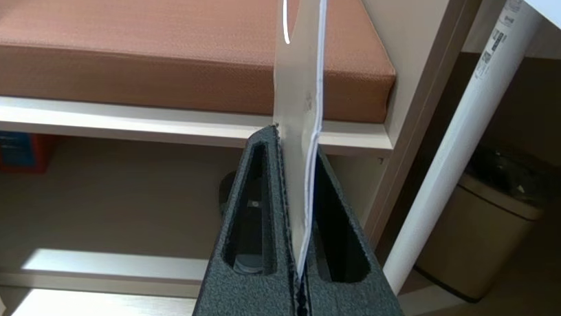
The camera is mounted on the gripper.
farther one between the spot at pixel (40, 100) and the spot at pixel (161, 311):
The spot at pixel (161, 311)
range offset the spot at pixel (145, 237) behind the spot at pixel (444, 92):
0.256m
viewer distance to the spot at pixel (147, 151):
1.064m
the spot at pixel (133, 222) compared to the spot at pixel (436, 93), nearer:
The spot at pixel (436, 93)
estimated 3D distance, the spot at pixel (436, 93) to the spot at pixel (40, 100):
0.549m
